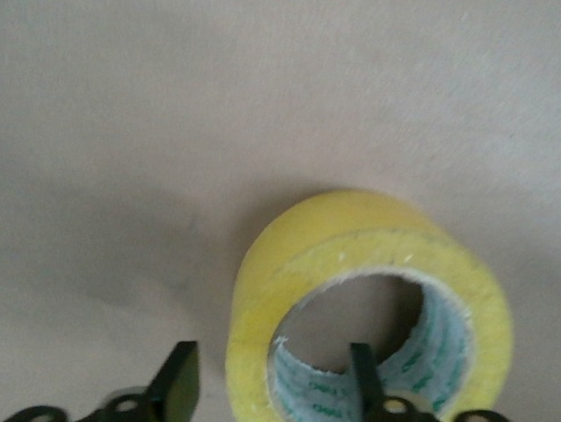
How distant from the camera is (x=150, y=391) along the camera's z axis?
127 mm

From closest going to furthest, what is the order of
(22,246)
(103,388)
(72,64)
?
(72,64)
(22,246)
(103,388)

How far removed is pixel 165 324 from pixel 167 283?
20 millimetres

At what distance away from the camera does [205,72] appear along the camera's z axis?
0.176m

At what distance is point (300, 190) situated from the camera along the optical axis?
19.2 centimetres

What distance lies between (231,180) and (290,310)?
0.212 feet

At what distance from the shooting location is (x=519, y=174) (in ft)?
0.637

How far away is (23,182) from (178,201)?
0.062m

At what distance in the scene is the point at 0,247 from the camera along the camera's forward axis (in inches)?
7.60

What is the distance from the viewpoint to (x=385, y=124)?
0.607 feet

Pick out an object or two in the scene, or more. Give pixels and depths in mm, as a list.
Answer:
- tape (274,278): 146 mm

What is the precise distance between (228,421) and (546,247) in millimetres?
175

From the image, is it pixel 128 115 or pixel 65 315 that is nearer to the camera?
pixel 128 115

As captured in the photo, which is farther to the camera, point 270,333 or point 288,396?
point 288,396

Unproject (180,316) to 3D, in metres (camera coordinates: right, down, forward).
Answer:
(-0.045, 0.048, 0.206)

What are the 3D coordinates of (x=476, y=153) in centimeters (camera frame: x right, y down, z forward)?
(8.5, -2.5, 19.0)

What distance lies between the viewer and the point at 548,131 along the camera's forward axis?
18.9 cm

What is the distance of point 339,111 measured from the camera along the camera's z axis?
183 millimetres
